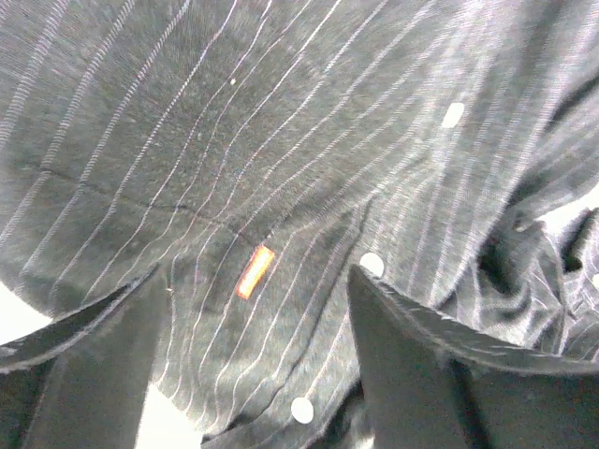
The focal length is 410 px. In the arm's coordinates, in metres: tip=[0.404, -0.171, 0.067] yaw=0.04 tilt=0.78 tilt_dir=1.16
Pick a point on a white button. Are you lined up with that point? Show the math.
White button: at (300, 404)
Where the gripper would land if lowered vertically: (227, 255)
Gap right in the image ≈ 0.030 m
Gap up in the image ≈ -0.075 m
Image right, in the arm's axes = (cos(yaw), sin(yaw)) = (cos(0.04), sin(0.04)) = (0.999, 0.040)
Image up, in the arm's axes = (-sin(yaw), cos(yaw)) = (-0.040, 0.999)
Move = gap right × image right + gap up × image up = 0.030 × (0.999, 0.040) + (-0.075) × (-0.040, 0.999) = (0.033, -0.074) m
Goal = tip + move = (0.404, -0.171) + (0.033, -0.074) = (0.437, -0.245) m
Distance to move = √(0.033² + (-0.074)²) = 0.081 m
Lined up (within 0.02 m)? 0.081 ≥ 0.02, so no
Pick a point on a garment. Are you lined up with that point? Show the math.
Garment: at (174, 135)
Where the gripper would land if lowered vertically: (227, 255)
Gap right in the image ≈ -0.029 m
Gap up in the image ≈ 0.050 m
Image right, in the arm's axes = (cos(yaw), sin(yaw)) = (cos(0.04), sin(0.04)) = (0.999, 0.040)
Image up, in the arm's axes = (-sin(yaw), cos(yaw)) = (-0.040, 0.999)
Move = gap right × image right + gap up × image up = -0.029 × (0.999, 0.040) + 0.050 × (-0.040, 0.999) = (-0.031, 0.049) m
Goal = tip + move = (0.404, -0.171) + (-0.031, 0.049) = (0.373, -0.122) m
Distance to move = √((-0.031)² + 0.049²) = 0.058 m
Lined up (within 0.02 m)? 0.058 ≥ 0.02, so no
